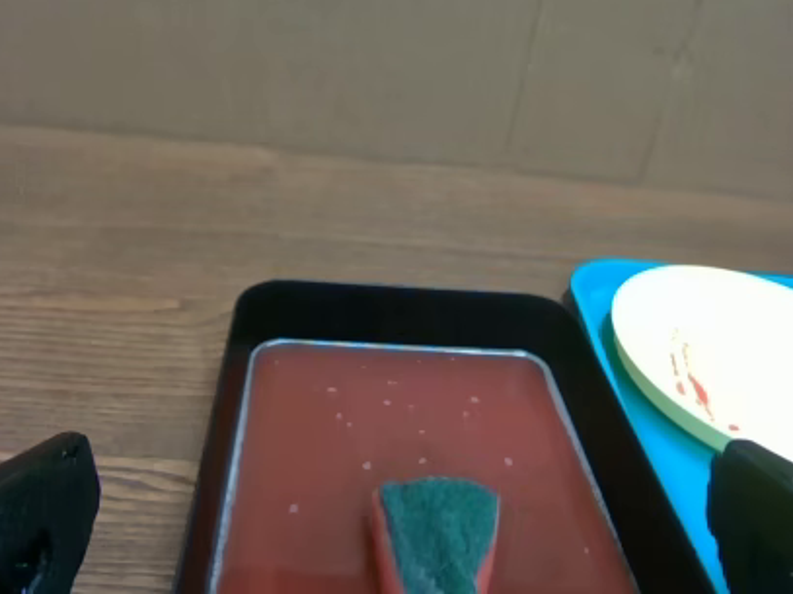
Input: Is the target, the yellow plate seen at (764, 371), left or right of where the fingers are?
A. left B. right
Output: B
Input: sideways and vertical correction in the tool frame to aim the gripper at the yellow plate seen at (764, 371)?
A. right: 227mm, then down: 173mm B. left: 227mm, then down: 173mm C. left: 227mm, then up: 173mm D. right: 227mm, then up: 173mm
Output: A
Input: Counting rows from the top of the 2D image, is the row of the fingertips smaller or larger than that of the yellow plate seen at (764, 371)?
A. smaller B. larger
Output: B
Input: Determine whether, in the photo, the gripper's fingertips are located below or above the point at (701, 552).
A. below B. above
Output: B
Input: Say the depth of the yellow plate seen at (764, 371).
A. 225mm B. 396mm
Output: B
